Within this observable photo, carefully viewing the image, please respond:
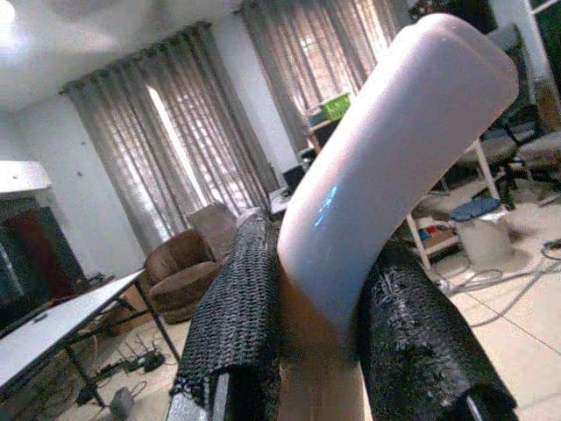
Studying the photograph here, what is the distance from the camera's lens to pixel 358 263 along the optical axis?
2.74 inches

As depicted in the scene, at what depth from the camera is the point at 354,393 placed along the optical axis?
0.081 meters

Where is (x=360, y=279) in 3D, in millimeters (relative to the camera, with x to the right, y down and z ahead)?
(16, 14, 70)

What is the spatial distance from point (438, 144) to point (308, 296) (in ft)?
0.129

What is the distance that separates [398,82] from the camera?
0.220 feet

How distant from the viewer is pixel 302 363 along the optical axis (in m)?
0.076

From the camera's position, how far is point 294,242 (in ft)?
0.238

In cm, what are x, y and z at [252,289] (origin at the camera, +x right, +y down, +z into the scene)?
(-0.5, 1.5, 6.5)

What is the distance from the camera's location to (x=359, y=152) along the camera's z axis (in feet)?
0.224

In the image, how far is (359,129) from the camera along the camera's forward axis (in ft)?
0.227

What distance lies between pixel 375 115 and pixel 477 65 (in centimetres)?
2.0

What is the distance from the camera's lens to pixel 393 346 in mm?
58

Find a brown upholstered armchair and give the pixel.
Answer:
(180, 273)

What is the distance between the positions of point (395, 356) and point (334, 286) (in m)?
0.017
